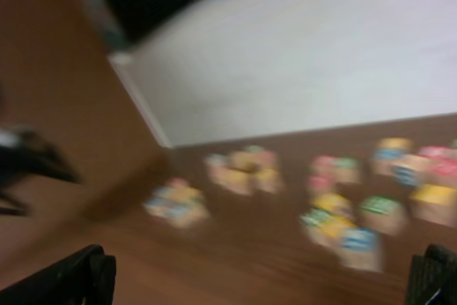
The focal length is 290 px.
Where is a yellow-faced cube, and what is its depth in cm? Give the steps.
Location: (437, 199)
Endpoints: (433, 222), (440, 186)
Apparent size = sqrt((440 - 433)^2 + (222 - 186)^2) = 37 px
True size ≈ 4.1 cm
Depth = focal length * true size / apparent size = 290 * 4.1 / 37 = 32.1 cm
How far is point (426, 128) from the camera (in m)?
0.517
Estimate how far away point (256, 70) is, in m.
0.732
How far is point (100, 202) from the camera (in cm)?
88.0
